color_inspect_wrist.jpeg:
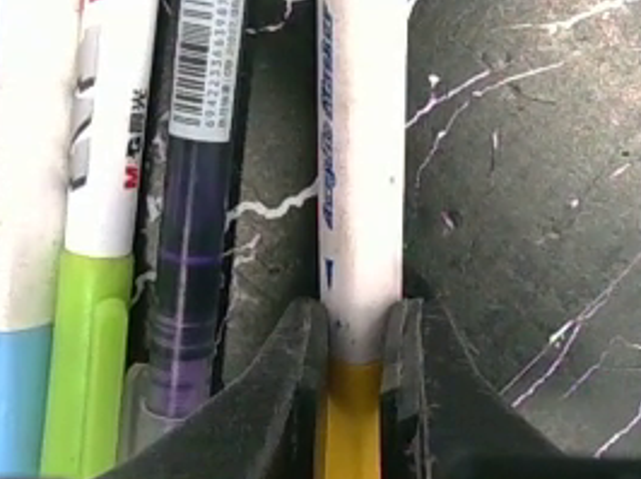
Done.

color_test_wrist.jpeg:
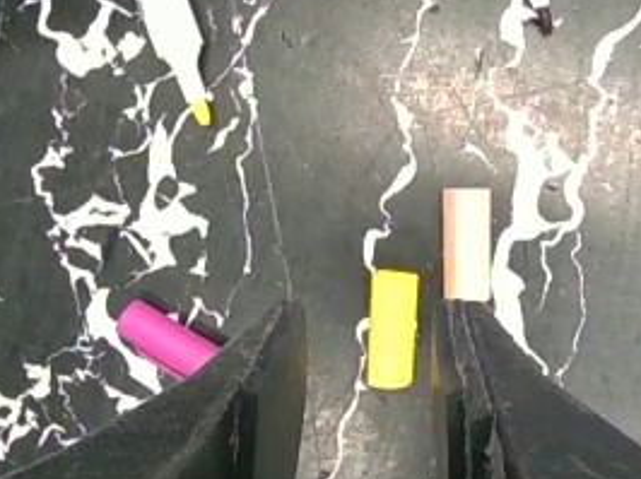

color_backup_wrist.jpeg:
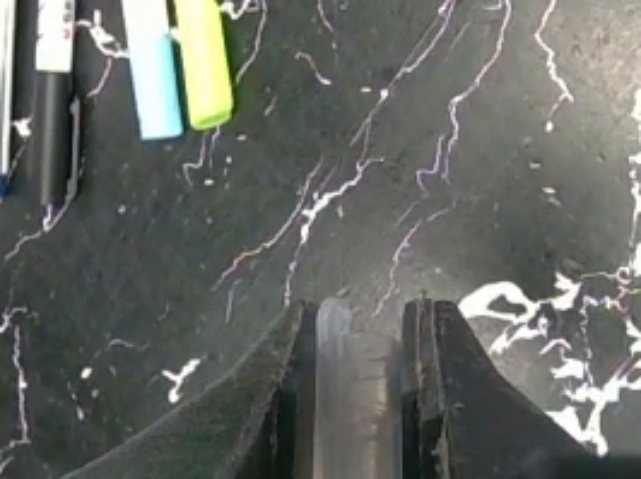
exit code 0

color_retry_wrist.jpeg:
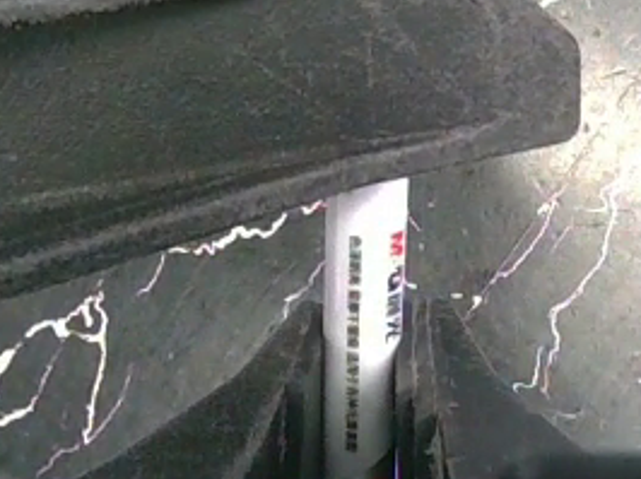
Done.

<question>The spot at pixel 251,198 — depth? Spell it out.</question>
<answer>ten centimetres</answer>
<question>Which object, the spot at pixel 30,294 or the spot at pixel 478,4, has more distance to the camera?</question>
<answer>the spot at pixel 30,294</answer>
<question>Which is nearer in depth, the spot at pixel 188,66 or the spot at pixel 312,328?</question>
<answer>the spot at pixel 188,66</answer>
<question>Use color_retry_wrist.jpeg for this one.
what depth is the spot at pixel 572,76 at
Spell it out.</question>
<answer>eleven centimetres</answer>
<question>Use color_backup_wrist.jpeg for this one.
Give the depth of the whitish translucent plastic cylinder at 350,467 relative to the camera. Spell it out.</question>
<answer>thirteen centimetres</answer>
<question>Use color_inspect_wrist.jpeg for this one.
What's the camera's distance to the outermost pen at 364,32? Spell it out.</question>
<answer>thirteen centimetres</answer>
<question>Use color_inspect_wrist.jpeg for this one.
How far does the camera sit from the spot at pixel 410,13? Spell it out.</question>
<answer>fourteen centimetres</answer>
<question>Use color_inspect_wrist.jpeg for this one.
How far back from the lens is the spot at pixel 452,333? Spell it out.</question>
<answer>twelve centimetres</answer>
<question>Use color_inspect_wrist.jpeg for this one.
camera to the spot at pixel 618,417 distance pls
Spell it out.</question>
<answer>fifteen centimetres</answer>
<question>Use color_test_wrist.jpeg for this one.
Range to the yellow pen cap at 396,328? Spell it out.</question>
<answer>twenty-five centimetres</answer>
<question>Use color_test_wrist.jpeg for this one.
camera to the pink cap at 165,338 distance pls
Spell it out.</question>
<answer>twenty-six centimetres</answer>
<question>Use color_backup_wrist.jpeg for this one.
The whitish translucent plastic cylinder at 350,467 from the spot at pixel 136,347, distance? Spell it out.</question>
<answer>eighteen centimetres</answer>
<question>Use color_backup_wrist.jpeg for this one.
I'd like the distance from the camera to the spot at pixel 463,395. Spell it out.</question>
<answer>ten centimetres</answer>
